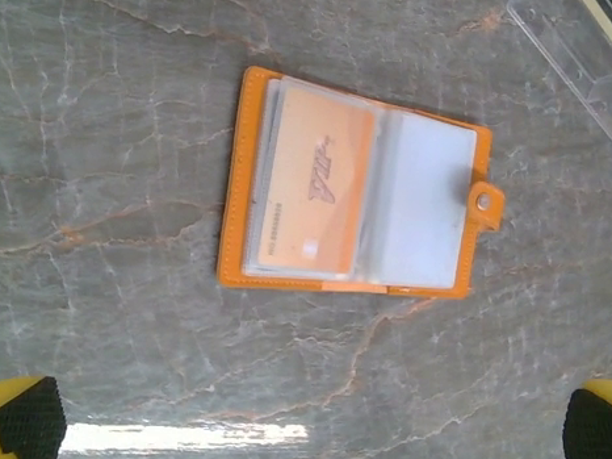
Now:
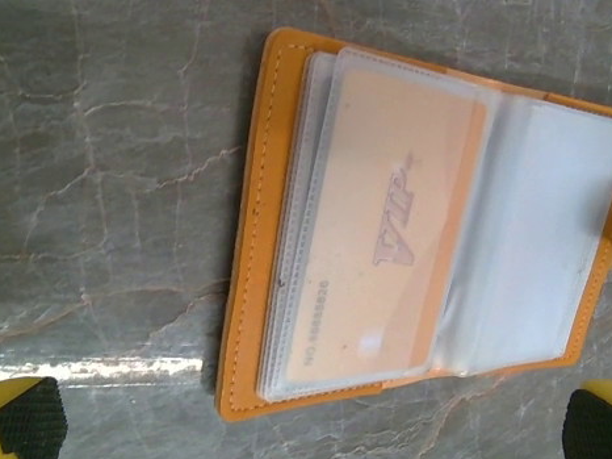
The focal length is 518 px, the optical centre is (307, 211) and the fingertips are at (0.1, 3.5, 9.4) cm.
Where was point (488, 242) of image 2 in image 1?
[384, 198]
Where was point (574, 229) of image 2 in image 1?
[445, 197]
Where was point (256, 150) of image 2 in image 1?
[240, 128]
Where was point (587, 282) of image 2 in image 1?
[463, 236]
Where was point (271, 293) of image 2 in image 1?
[248, 209]
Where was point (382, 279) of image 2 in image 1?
[315, 209]
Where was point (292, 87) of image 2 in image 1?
[258, 96]
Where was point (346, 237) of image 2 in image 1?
[290, 179]
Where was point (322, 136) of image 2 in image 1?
[274, 121]
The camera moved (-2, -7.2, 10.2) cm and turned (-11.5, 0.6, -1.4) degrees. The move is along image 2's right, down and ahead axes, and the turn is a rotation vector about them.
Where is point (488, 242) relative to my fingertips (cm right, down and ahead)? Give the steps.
Match in image 1: (384, 198)
Lens distortion: small
Corrected for the turn = (384, 198) rotated by (11.5, -0.6, 1.4) degrees = (382, 94)
Parallax in y = 94 - 242 = -148 px
Pixels from centre = 94 - 211 = -117 px
Depth = (focal length * move down - pixels from centre * move ahead) / parallax = (518 * (-7.2) - (-117) * 10.2) / (-148) = (-3729.6 - (-1193.4)) / (-148) = -2536.2 / (-148) = 17.1 cm
Right of the camera = (x - centre x) * depth / focal length = (488 - 307) * 17.1 / 518 = 6.0 cm
Down from the camera = (y - centre y) * depth / focal length = (242 - 211) * 17.1 / 518 = 1.0 cm
Offset = (right, down, depth) - fingertips = (6.0, 1.0, 17.1) - (0.1, 3.5, 9.4) = (5.9, -2.5, 7.7) cm
Between the fingers? no
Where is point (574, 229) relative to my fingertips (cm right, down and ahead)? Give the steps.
Match in image 1: (445, 197)
Lens distortion: small
Corrected for the turn = (445, 197) rotated by (11.5, -0.6, 1.4) degrees = (444, 95)
Parallax in y = 95 - 229 = -134 px
Pixels from centre = 95 - 211 = -116 px
Depth = (focal length * move down - pixels from centre * move ahead) / parallax = (518 * (-7.2) - (-116) * 10.2) / (-134) = (-3729.6 - (-1183.2)) / (-134) = -2546.4 / (-134) = 19.0 cm
Right of the camera = (x - centre x) * depth / focal length = (574 - 307) * 19.0 / 518 = 9.8 cm
Down from the camera = (y - centre y) * depth / focal length = (229 - 211) * 19.0 / 518 = 0.7 cm
Offset = (right, down, depth) - fingertips = (9.8, 0.7, 19.0) - (0.1, 3.5, 9.4) = (9.7, -2.8, 9.6) cm
Between the fingers? no
